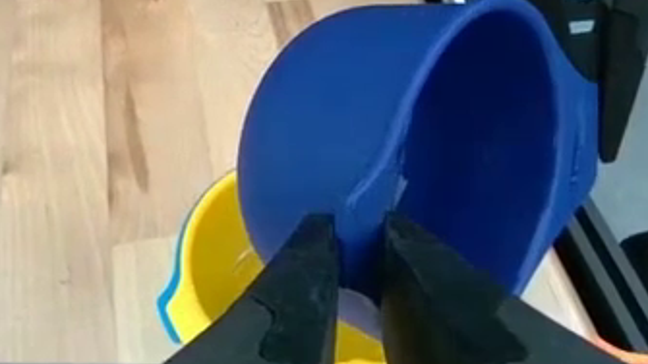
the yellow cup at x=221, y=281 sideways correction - Left by 3.7cm
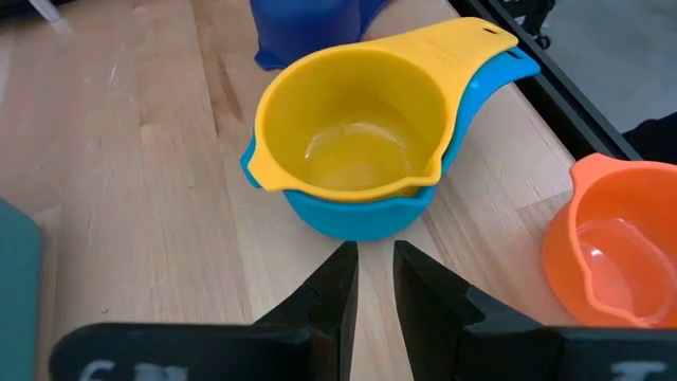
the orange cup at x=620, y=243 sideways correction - Right by 11.9cm
